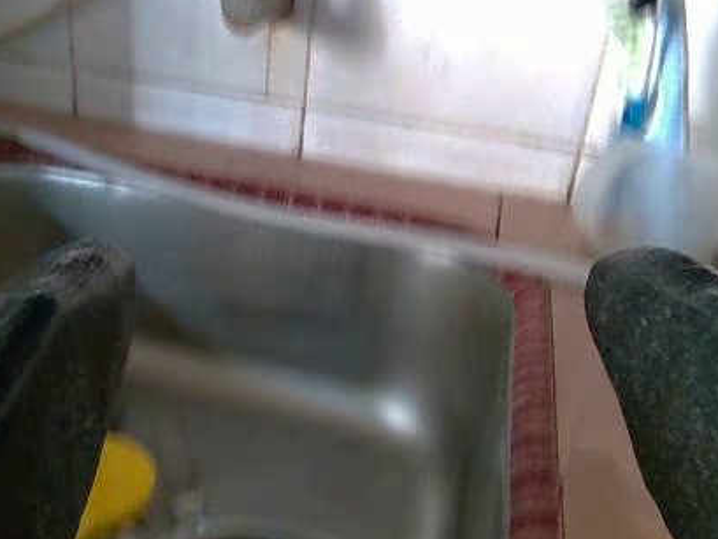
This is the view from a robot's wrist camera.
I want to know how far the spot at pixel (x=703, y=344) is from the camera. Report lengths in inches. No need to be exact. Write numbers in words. Three inches
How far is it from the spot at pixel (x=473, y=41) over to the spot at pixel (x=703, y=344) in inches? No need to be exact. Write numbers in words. Sixteen inches
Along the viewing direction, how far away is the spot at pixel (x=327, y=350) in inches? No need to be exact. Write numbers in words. Eighteen inches
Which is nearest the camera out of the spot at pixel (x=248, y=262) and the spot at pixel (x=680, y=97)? The spot at pixel (x=680, y=97)
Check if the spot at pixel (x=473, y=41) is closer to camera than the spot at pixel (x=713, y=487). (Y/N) N
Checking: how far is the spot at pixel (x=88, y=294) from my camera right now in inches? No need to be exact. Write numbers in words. Three inches
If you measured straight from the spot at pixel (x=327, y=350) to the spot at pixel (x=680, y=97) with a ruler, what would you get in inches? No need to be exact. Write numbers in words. Ten inches
